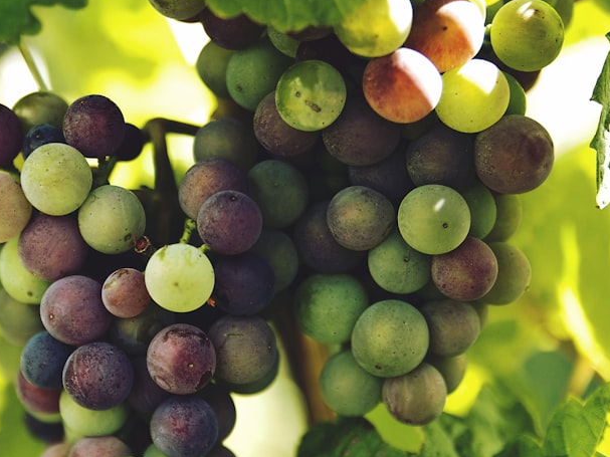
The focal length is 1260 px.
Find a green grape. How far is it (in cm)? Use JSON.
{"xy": [433, 219], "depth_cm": 23.9}
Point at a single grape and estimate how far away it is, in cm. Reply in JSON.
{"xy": [402, 85], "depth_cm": 23.1}
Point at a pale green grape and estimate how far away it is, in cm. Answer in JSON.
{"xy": [473, 96], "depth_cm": 23.6}
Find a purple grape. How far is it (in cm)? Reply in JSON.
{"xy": [181, 359], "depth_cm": 24.0}
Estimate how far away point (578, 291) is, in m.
0.35
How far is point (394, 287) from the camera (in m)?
0.25
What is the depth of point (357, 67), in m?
0.24
